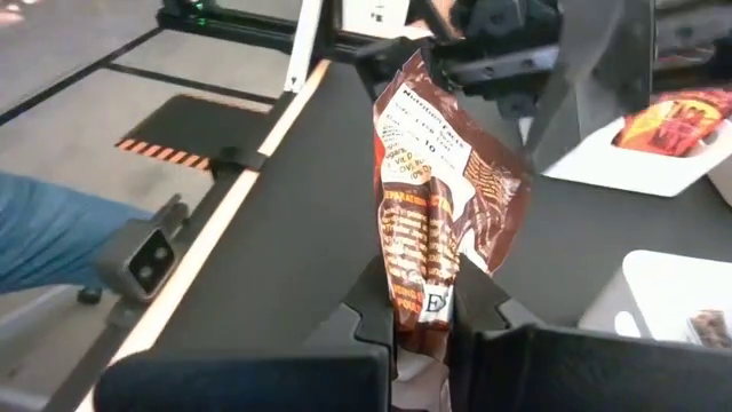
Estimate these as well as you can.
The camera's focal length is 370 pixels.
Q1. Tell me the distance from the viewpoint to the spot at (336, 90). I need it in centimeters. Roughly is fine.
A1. 51

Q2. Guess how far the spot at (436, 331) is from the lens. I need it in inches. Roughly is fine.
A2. 3

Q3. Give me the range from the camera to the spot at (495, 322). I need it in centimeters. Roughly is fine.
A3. 7

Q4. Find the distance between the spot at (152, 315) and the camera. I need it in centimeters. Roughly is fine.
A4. 28

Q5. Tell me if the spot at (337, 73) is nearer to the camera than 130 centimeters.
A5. Yes.

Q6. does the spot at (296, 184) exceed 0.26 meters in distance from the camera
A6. Yes.

